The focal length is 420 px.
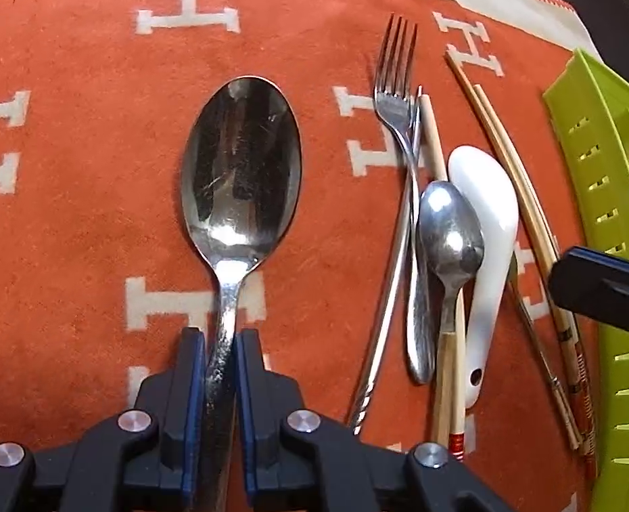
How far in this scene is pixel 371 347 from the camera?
0.482 feet

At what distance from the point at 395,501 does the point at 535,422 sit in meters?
0.145

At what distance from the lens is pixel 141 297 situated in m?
0.122

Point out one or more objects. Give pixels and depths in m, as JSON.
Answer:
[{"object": "white ceramic spoon", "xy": [490, 222], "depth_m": 0.166}, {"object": "big steel spoon", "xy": [241, 168], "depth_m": 0.128}, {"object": "small spoon", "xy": [449, 236], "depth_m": 0.160}, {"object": "fork", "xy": [398, 107], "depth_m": 0.180}]

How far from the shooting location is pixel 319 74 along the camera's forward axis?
0.563ft

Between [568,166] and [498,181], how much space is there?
0.344 feet

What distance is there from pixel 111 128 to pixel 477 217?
14.9 cm

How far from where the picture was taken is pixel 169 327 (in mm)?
123

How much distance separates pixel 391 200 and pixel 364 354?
0.204 feet

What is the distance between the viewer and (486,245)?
0.165 m

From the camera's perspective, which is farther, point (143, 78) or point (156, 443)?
point (143, 78)

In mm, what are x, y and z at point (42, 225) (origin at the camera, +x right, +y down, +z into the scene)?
(-87, -9, 114)

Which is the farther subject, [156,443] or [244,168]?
[244,168]

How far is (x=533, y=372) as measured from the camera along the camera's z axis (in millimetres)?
178

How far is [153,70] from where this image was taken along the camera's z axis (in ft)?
0.468

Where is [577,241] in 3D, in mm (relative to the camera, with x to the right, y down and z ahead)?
(164, -5, 219)

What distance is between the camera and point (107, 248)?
121 mm

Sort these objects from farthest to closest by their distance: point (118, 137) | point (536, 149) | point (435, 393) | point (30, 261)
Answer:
point (536, 149) → point (435, 393) → point (118, 137) → point (30, 261)
